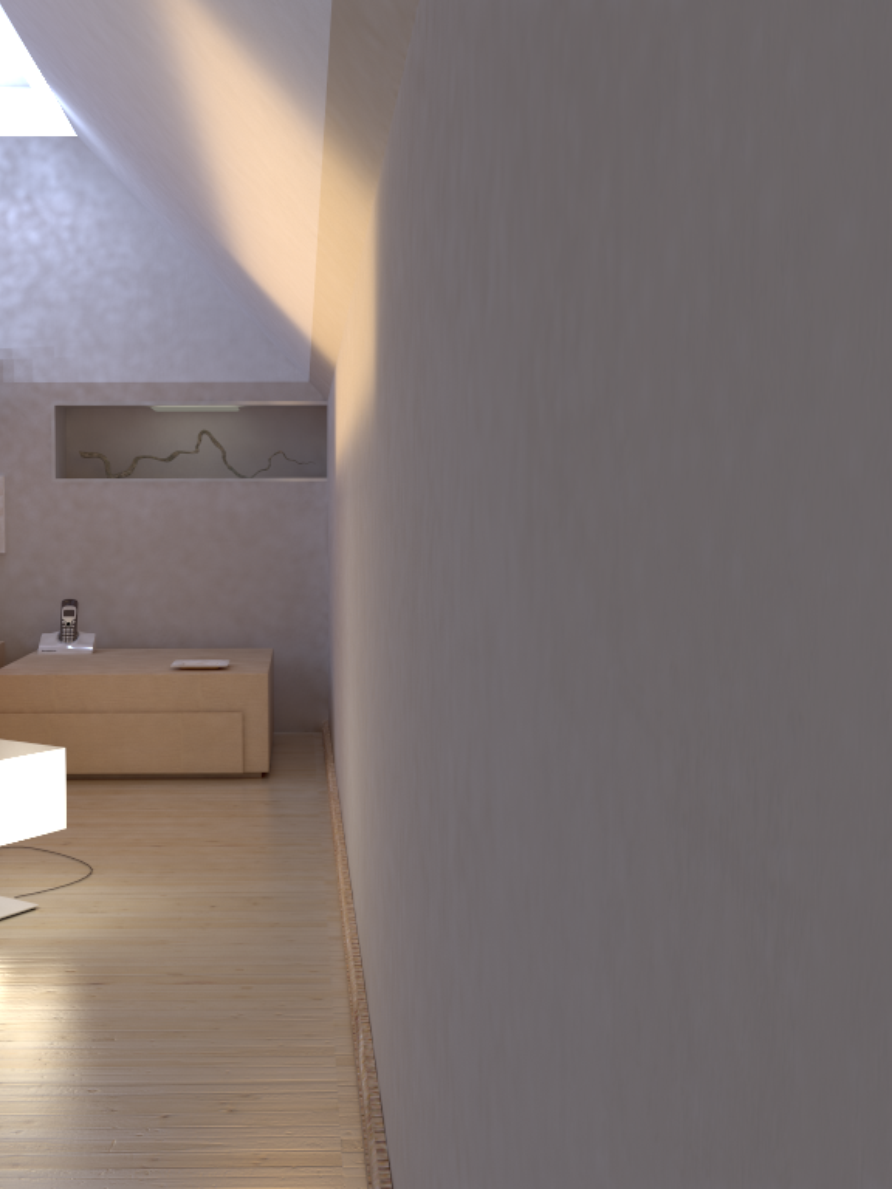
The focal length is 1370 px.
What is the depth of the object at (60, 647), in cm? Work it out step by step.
Endpoints: (39, 642), (94, 643)
Real size ≈ 19.7 cm
Size in pixels = √((94 - 39)² + (643 - 642)²) = 55 px
Depth = focal length × real size / size in pixels = 1370 × 19.7 / 55 = 490.7 cm
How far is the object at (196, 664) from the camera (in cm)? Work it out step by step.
Endpoints: (171, 664), (229, 664)
Real size ≈ 18.4 cm
Size in pixels = 229 - 171 = 58 px
Depth = focal length × real size / size in pixels = 1370 × 18.4 / 58 = 434.6 cm
